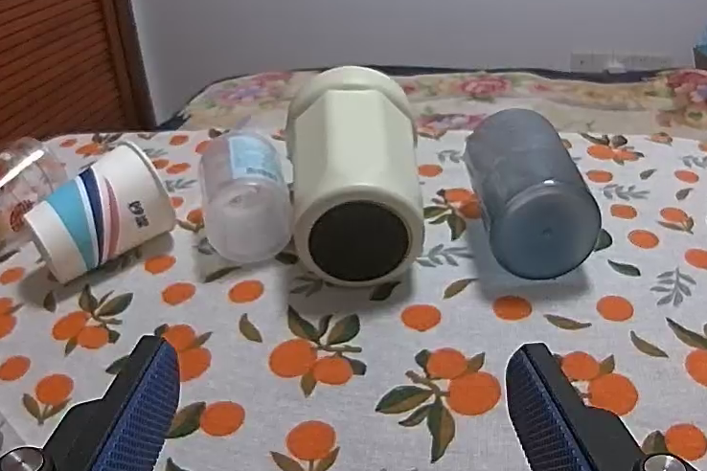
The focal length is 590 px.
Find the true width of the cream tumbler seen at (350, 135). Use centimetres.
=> around 6.7 centimetres
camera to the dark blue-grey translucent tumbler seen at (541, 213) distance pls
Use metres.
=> around 0.294 metres
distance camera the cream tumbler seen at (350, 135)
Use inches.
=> around 13.0 inches
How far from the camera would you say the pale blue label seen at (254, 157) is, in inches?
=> around 14.4 inches
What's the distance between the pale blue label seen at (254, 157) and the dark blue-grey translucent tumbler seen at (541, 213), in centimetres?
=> around 17.7 centimetres
